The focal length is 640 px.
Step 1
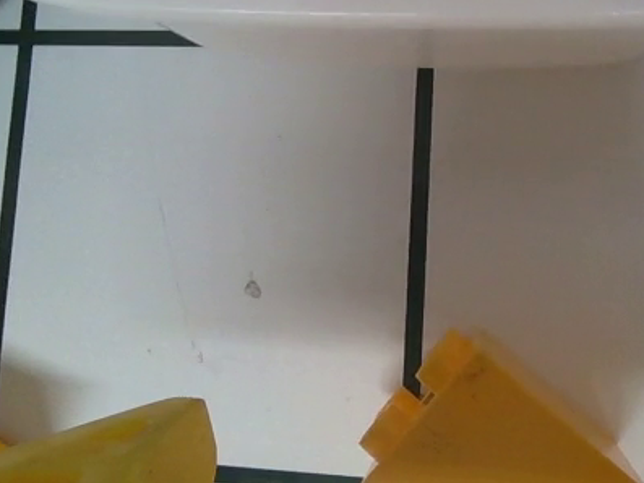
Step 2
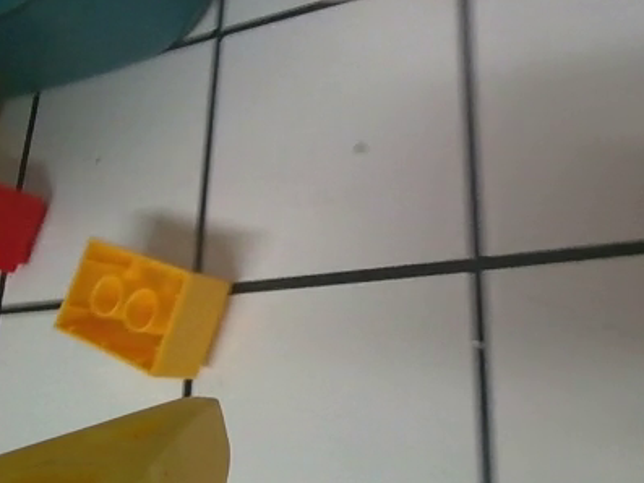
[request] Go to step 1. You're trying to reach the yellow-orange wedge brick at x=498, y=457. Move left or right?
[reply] Right
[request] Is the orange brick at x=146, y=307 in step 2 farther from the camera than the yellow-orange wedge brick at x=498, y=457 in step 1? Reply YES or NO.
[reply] YES
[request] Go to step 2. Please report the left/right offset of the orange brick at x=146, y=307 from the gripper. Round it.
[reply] Left by 0.09 m
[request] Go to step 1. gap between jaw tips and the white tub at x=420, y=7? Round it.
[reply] About 0.06 m
